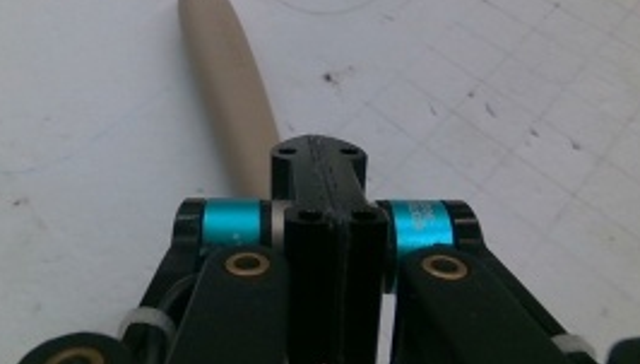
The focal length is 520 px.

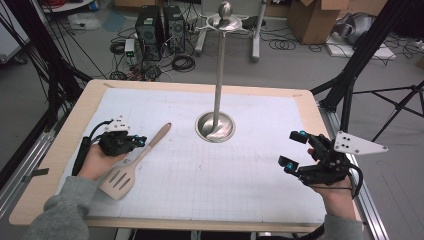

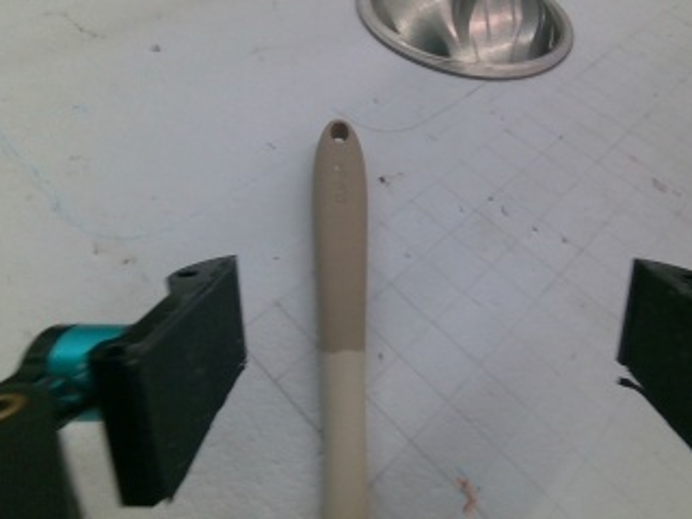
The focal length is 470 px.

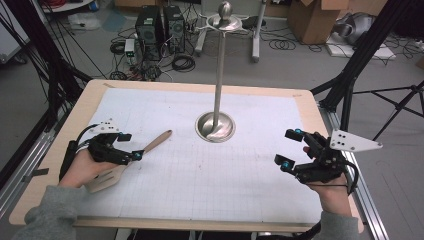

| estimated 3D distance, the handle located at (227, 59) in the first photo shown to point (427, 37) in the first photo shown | 8.2 cm |
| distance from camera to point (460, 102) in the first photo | 19.5 cm |
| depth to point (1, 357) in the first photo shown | 13.4 cm |
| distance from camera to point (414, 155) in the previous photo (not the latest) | 23.4 cm |
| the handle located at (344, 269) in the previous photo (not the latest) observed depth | 18.4 cm |
